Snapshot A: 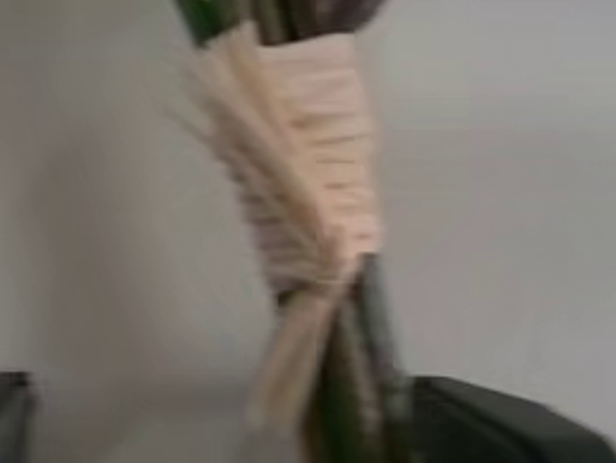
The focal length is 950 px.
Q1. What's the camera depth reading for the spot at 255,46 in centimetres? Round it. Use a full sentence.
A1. From the lens, the spot at 255,46 is about 9 centimeters away.

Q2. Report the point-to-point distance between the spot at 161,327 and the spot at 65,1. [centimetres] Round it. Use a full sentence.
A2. Measured in 3D, the distance from the spot at 161,327 to the spot at 65,1 is 4 centimeters.

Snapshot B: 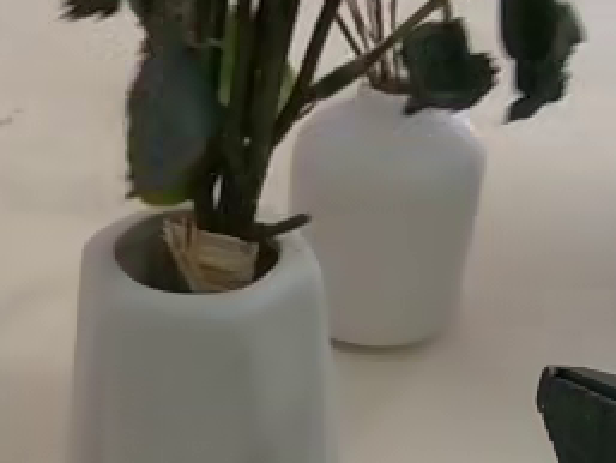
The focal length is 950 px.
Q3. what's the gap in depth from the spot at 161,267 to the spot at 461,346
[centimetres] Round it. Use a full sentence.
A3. Depth-wise, the spot at 461,346 exceeds the spot at 161,267 by 20 centimeters.

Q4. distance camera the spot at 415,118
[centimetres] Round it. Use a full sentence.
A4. In this image, the depth of the spot at 415,118 is roughly 33 centimeters.

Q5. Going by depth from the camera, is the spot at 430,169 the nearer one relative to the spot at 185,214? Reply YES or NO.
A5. NO.

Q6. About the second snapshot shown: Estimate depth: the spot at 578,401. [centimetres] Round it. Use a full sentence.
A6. Measured from the camera, the spot at 578,401 is 10 centimeters away.

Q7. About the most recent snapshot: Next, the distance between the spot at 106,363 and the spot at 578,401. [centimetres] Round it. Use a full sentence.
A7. The distance of the spot at 106,363 from the spot at 578,401 is about 9 centimeters.

